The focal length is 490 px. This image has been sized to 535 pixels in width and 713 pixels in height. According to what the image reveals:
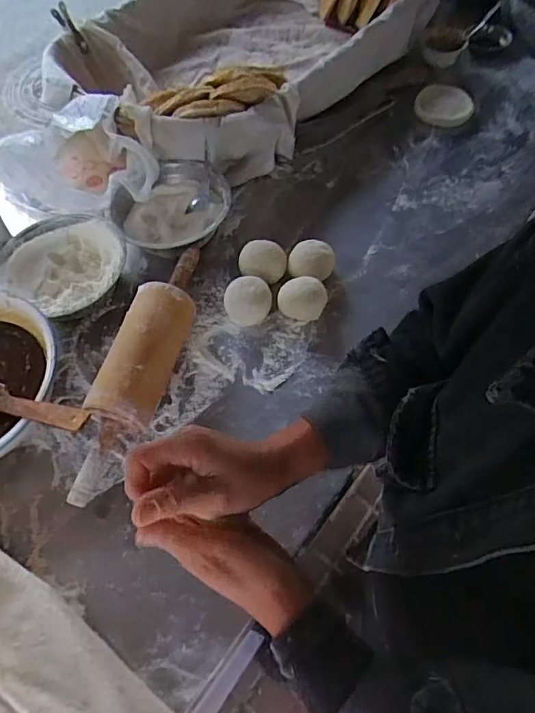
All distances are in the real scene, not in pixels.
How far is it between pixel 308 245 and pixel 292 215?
14.1 cm

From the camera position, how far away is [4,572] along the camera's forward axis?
0.500 m

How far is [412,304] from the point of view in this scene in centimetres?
70.2

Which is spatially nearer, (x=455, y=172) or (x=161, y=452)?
(x=161, y=452)

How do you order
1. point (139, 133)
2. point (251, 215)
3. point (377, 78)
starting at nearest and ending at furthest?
point (139, 133)
point (251, 215)
point (377, 78)

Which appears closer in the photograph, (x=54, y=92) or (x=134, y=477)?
(x=134, y=477)

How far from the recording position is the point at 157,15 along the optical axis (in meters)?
1.013

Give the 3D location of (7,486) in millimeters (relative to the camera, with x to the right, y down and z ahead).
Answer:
(-314, 157, 589)

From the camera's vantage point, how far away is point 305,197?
823 mm

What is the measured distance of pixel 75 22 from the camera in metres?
0.900

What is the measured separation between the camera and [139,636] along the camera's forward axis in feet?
1.656

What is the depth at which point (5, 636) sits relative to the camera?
1.552 feet

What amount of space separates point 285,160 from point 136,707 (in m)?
0.788

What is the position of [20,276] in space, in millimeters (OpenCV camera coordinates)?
(-349, -113, 692)

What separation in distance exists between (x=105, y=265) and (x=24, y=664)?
1.663 feet

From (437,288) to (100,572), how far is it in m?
0.459

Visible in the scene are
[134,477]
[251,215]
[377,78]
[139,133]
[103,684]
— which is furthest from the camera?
[377,78]

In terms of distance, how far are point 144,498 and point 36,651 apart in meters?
0.266

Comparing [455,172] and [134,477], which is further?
[455,172]

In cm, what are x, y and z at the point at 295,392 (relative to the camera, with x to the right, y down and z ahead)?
(3.7, 4.7, 63.8)

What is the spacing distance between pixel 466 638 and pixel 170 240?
0.633 m

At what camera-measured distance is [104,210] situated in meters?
0.742

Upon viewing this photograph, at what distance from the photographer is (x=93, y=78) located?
930 mm
